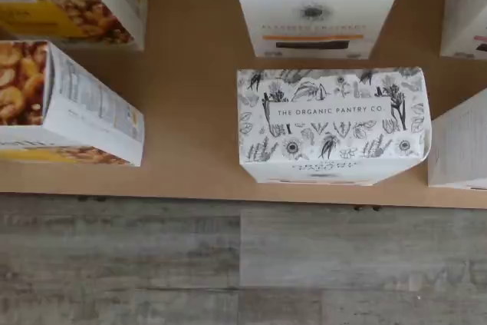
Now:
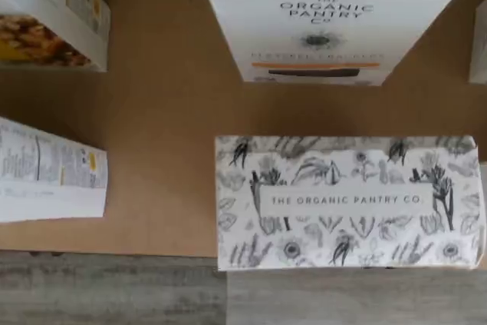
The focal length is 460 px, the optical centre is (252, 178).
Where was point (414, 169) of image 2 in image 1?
[378, 87]
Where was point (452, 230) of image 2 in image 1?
[405, 130]
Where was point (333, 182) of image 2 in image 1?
[321, 98]
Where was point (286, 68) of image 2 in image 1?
[290, 41]
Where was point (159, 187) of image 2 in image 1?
[186, 143]
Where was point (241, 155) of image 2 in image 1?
[256, 82]
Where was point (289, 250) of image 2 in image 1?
[290, 148]
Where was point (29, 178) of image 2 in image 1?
[95, 114]
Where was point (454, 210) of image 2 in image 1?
[406, 115]
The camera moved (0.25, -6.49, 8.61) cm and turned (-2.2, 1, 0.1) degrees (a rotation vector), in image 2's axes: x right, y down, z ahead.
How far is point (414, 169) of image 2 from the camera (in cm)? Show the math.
Same point in image 1: (378, 87)
Lens distortion: small
Corrected for the turn = (378, 87) rotated by (2.2, -1, -0.1) degrees = (370, 69)
Parallax in y = 69 - 169 = -100 px
Pixels from centre = 69 - 178 = -109 px
Depth = (focal length · move down - pixels from centre · move ahead) / parallax = (460 · (-6.49) - (-109) · 8.61) / (-100) = (-2985.4 - (-938.49)) / (-100) = -2046.91 / (-100) = 20.5 cm
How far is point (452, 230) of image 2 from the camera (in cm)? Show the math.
Same point in image 1: (405, 130)
Lens distortion: small
Corrected for the turn = (405, 130) rotated by (2.2, -1, -0.1) degrees = (397, 112)
Parallax in y = 112 - 230 = -118 px
Pixels from centre = 112 - 178 = -66 px
Depth = (focal length · move down - pixels from centre · move ahead) / parallax = (460 · (-6.49) - (-66) · 8.61) / (-118) = (-2985.4 - (-568.26)) / (-118) = -2417.14 / (-118) = 20.5 cm
